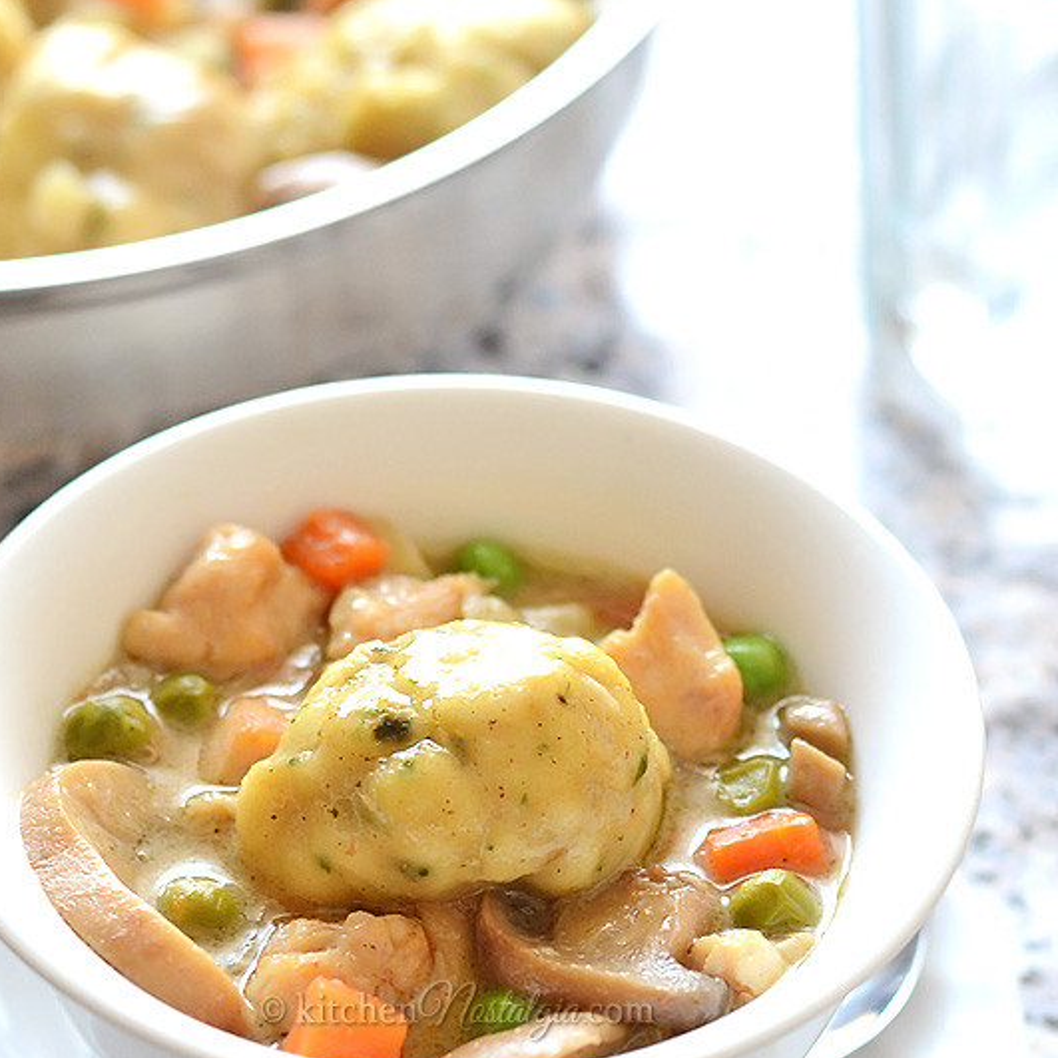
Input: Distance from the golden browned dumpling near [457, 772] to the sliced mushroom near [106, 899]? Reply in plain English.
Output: Roughly 1.6 inches.
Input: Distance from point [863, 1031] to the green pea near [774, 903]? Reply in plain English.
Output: Roughly 1.1 inches.
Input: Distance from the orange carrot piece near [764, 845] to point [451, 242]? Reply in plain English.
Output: Roughly 5.1 inches.
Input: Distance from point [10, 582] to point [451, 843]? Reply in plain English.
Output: Roughly 2.5 inches.
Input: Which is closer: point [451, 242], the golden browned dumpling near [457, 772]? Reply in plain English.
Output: It looks like the golden browned dumpling near [457, 772] is nearer.
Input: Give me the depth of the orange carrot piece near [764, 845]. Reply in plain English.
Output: Roughly 12.8 inches from the viewpoint.
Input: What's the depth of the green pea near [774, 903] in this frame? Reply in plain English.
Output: That's 12.6 inches.
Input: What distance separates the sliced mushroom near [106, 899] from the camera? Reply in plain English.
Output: 12.2 inches from the camera.
